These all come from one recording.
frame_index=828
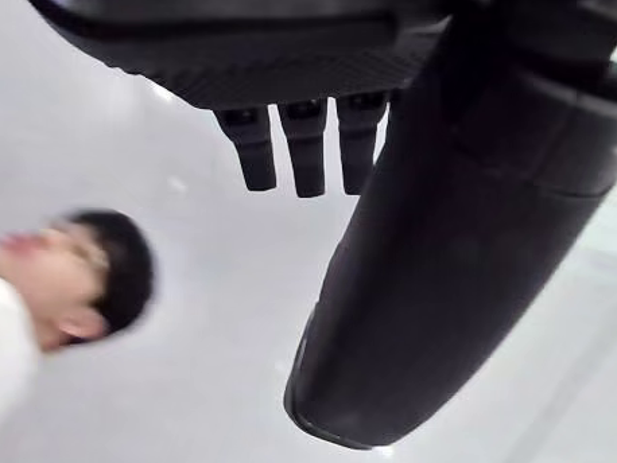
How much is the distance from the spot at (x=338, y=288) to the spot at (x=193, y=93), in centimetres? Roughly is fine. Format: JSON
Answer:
{"value_cm": 4}
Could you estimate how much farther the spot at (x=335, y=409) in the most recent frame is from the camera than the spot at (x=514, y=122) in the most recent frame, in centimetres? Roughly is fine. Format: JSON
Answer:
{"value_cm": 3}
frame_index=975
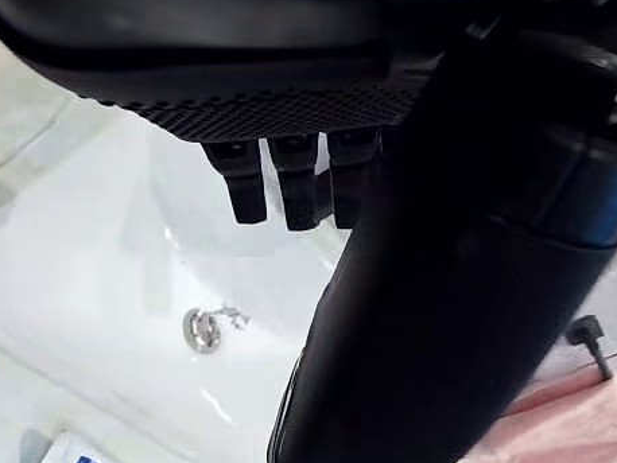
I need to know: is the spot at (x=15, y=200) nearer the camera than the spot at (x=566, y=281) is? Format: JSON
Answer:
{"value": false}
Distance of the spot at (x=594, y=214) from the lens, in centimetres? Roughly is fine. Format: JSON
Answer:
{"value_cm": 4}
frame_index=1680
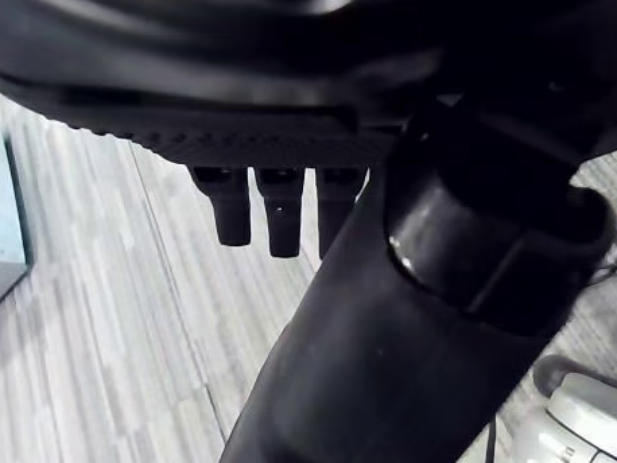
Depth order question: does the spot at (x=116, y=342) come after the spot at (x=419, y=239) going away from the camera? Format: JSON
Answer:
{"value": true}
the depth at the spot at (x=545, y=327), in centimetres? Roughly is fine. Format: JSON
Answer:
{"value_cm": 9}
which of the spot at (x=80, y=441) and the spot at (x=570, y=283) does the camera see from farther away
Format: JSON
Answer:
{"value": "spot at (x=80, y=441)"}
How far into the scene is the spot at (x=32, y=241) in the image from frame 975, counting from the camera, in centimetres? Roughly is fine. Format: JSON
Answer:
{"value_cm": 25}
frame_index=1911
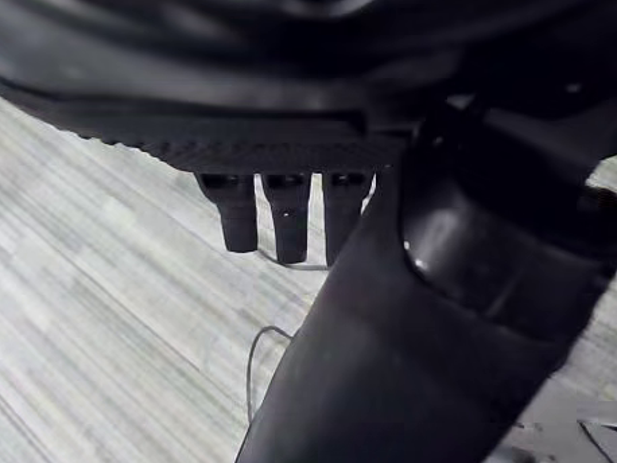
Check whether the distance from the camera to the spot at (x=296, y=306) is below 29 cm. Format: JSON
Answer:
{"value": false}
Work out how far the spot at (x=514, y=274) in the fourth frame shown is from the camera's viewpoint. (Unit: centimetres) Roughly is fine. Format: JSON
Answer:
{"value_cm": 6}
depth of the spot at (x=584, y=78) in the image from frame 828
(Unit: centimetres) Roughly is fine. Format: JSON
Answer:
{"value_cm": 4}
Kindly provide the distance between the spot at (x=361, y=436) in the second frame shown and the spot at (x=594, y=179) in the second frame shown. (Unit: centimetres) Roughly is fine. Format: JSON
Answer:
{"value_cm": 5}
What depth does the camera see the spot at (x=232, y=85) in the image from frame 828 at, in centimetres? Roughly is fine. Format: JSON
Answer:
{"value_cm": 7}
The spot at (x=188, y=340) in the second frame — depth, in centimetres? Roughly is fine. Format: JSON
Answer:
{"value_cm": 47}
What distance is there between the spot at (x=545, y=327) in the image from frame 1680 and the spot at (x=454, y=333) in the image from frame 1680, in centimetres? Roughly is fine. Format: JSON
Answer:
{"value_cm": 2}
